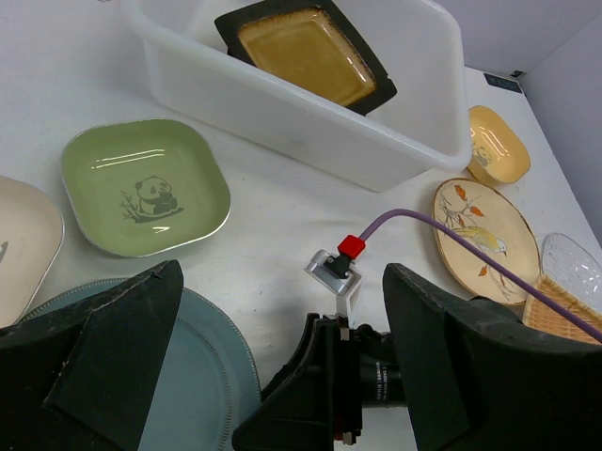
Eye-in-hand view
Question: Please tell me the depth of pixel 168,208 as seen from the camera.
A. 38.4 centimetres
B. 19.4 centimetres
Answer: A

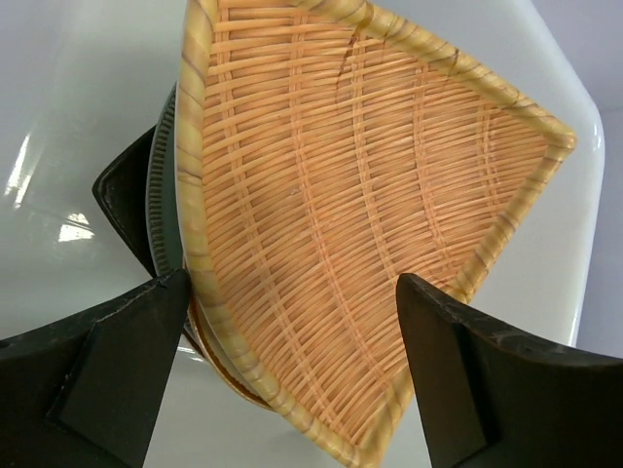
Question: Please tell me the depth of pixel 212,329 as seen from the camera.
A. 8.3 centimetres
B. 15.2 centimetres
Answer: B

